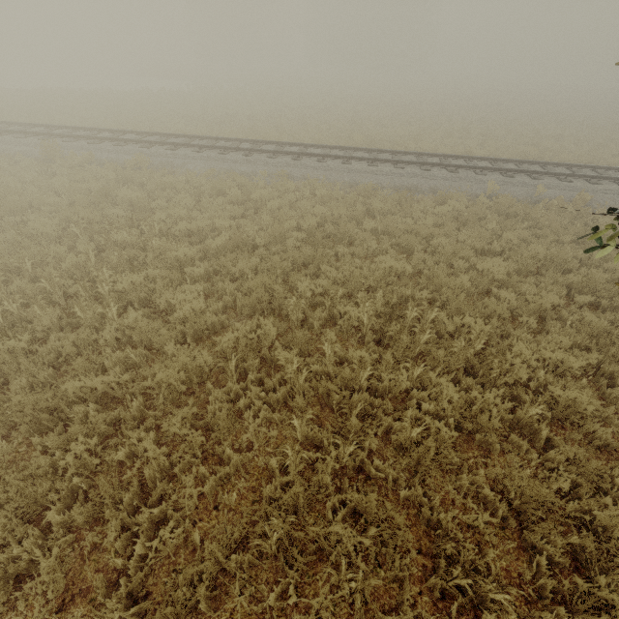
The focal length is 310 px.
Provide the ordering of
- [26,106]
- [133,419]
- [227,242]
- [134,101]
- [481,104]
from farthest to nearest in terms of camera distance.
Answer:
[481,104] > [134,101] > [26,106] > [227,242] > [133,419]

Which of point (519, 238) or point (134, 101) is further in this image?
point (134, 101)

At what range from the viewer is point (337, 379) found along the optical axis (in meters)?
4.92

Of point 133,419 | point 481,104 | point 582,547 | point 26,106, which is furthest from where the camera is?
point 481,104

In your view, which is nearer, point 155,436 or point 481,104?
point 155,436

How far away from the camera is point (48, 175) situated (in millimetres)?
12398

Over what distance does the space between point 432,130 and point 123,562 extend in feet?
79.8

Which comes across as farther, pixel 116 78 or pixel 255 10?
pixel 255 10

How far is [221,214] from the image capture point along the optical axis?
959 cm

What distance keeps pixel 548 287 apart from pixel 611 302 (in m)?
1.26

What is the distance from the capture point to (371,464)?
4375 millimetres

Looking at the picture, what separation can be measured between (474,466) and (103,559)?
15.7 ft

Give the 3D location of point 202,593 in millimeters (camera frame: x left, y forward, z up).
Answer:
(1045, 3025, -2775)

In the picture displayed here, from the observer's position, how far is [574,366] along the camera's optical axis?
517cm

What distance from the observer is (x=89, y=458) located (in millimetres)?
3939

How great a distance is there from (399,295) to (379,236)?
338cm

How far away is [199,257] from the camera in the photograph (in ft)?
26.5

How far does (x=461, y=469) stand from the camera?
4.25 meters

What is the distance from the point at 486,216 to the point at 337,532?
10.7m

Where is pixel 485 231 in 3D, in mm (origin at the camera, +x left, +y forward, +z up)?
(-5202, 9172, 2307)
